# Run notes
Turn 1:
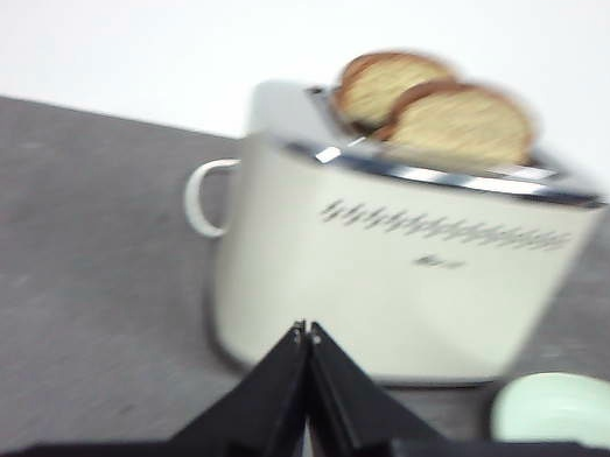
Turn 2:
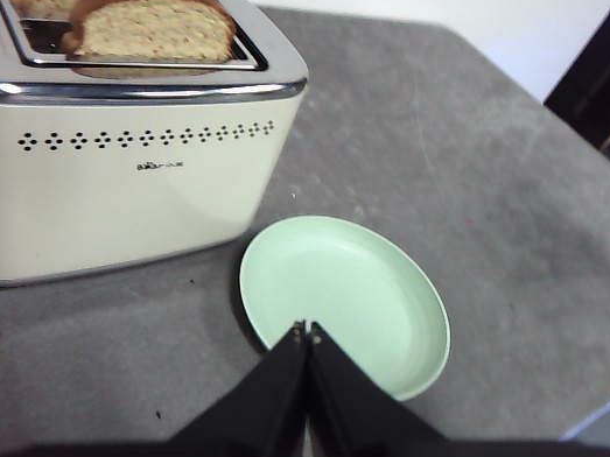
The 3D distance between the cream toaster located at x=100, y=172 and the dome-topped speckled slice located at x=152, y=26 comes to 97 millimeters.
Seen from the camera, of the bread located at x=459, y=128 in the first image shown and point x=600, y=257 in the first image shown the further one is point x=600, y=257 in the first image shown.
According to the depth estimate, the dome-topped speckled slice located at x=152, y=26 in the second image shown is 319 millimeters from the camera.
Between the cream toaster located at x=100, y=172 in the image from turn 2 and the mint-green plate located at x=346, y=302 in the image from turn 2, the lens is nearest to the cream toaster.
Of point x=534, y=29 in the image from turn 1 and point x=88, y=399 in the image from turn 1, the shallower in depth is point x=88, y=399 in the image from turn 1.
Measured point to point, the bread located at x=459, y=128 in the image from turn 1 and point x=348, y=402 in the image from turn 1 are 276 millimeters apart.
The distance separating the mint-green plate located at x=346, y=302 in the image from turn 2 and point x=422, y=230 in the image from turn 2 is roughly 171 millimeters.
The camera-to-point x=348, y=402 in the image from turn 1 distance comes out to 89 millimeters.
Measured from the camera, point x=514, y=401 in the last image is 482 millimeters away.
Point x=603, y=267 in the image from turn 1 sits 698 millimeters from the camera.
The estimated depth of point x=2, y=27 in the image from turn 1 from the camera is 688 millimeters.
